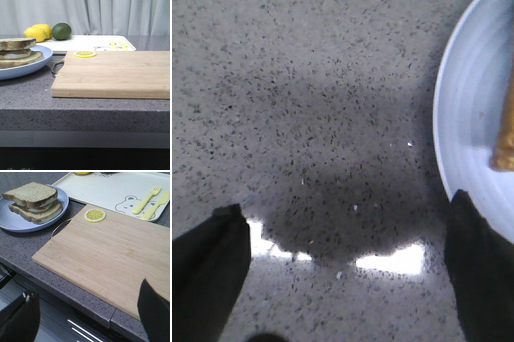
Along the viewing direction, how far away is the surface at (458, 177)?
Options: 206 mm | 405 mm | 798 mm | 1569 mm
206 mm
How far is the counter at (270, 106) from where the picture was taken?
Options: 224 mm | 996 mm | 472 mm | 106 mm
224 mm
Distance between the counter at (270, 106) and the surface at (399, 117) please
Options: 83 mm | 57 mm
83 mm
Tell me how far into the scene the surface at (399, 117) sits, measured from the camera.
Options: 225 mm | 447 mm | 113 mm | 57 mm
225 mm
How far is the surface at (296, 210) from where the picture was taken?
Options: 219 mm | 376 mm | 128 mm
219 mm
